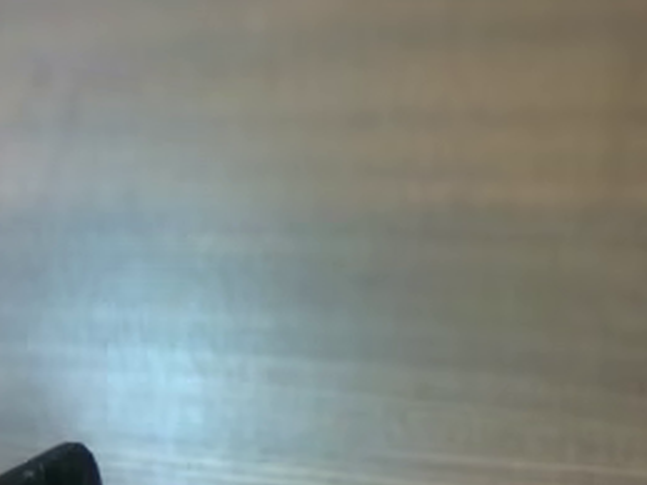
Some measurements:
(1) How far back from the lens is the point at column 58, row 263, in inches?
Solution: 18.7 inches.
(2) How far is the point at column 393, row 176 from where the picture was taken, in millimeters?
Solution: 418 millimeters.
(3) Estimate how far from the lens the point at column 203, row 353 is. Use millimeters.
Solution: 415 millimeters.
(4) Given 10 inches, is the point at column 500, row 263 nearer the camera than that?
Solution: No.
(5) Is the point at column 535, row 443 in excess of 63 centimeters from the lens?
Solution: No.
